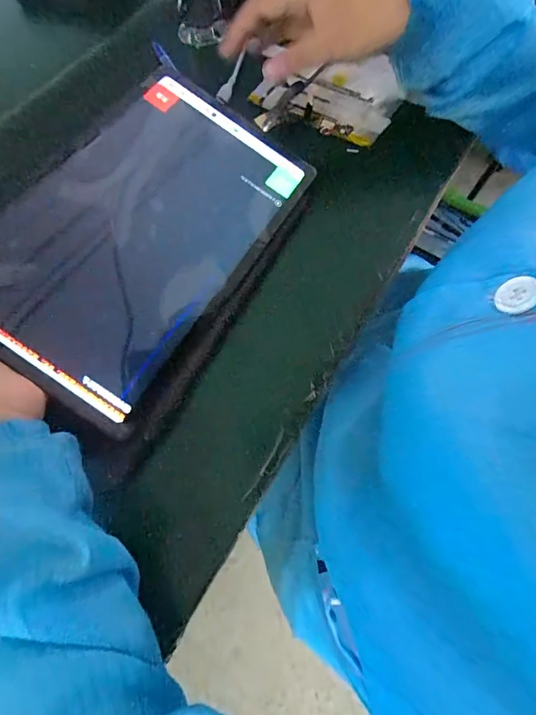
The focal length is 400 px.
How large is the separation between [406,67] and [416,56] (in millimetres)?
13

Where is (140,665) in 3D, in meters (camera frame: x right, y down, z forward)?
(-0.055, 0.125, 0.198)

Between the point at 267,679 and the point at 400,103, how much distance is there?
110.8 cm

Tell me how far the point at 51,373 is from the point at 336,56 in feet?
0.949

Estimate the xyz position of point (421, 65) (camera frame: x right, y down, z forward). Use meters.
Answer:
(0.117, -0.226, 0.273)

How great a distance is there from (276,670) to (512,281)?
3.512 ft

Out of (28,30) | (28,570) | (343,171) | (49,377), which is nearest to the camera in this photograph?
(28,570)

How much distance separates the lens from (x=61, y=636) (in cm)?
18.7

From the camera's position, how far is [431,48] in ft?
0.857

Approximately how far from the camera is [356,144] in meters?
0.321

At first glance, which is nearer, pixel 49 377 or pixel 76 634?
pixel 76 634

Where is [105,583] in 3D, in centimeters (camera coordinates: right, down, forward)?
(-7.4, 9.7, 20.3)

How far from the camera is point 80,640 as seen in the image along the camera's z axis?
0.627 feet

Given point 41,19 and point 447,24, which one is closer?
point 447,24

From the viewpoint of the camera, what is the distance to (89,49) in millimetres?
506

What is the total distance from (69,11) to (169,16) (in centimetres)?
13.6

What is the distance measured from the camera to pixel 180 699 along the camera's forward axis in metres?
0.196

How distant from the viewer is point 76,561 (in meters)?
0.191

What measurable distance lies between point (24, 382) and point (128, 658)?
141 millimetres

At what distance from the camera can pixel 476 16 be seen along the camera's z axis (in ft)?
0.823

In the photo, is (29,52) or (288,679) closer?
(29,52)

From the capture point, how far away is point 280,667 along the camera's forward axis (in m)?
1.010

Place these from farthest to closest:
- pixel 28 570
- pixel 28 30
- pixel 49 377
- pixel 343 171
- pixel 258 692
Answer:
pixel 258 692 > pixel 28 30 > pixel 343 171 > pixel 49 377 > pixel 28 570
